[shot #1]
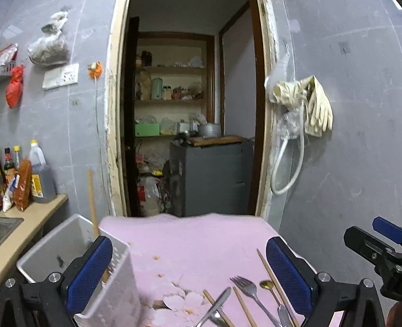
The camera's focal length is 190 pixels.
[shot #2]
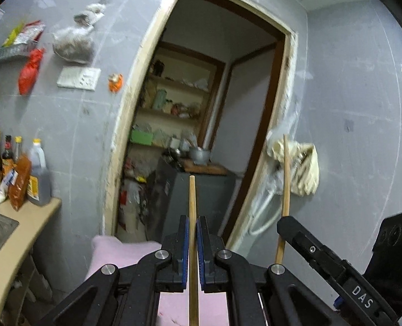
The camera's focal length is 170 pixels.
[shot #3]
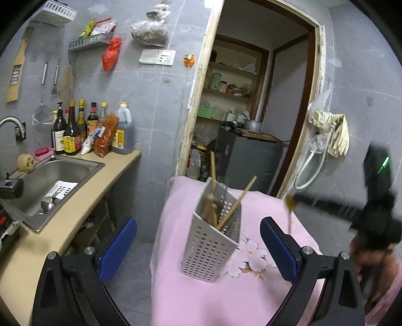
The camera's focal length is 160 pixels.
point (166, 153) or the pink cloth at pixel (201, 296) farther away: point (166, 153)
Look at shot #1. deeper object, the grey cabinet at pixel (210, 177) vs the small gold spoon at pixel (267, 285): grey cabinet
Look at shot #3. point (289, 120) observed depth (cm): 118.1
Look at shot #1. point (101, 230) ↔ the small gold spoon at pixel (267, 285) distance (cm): 30.0
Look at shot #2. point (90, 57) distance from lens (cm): 45.4
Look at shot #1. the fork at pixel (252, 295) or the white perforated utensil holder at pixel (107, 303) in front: white perforated utensil holder
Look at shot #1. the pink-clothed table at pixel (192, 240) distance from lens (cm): 40.6
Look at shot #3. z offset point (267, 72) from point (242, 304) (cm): 134.1
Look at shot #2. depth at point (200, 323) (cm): 26.9
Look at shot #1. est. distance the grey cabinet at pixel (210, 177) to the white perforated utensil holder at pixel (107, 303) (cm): 107.2
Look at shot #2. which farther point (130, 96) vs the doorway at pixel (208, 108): doorway at pixel (208, 108)
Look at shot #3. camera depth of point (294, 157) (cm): 87.2
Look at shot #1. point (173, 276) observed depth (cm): 29.5
